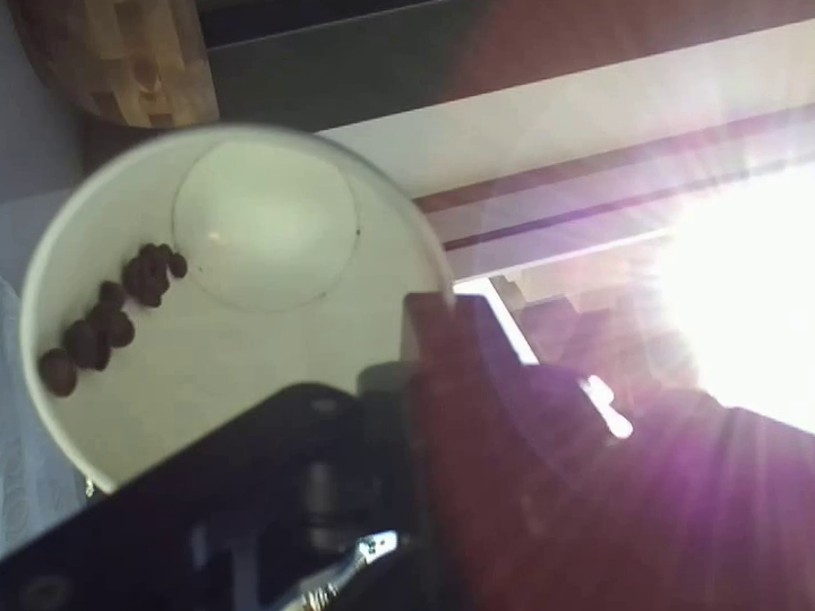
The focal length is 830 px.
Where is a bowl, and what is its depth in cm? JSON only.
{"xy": [306, 241], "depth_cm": 22.7}
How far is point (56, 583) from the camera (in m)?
0.09
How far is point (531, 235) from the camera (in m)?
1.06
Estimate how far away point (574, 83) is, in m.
0.95
